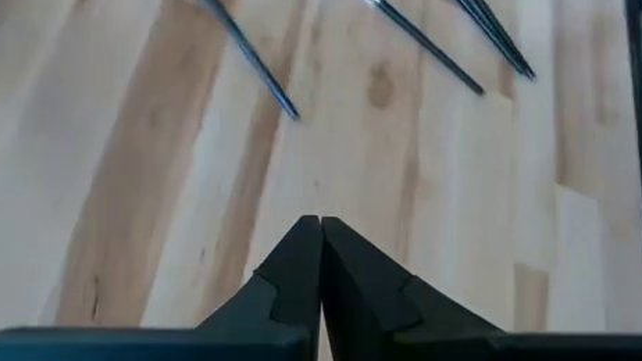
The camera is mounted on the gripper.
What is the depth separation between the spot at 393,152 and the spot at 564,28, the farther of the two (inches)?
4
Could you estimate how far the loose brushes at 241,40 is from the camera (inches)?
11
What depth would a depth sensor at the camera report for the spot at 239,108 (inches)?
10
Give me the depth of the spot at 202,317. Measure in inches.
9
Is the separation between the spot at 368,221 and the camera under 16 inches? Yes or no?
yes
Find the depth of the spot at 574,289. Measure in inches.
13
please estimate depth for the spot at 295,186
Measure in inches.
10
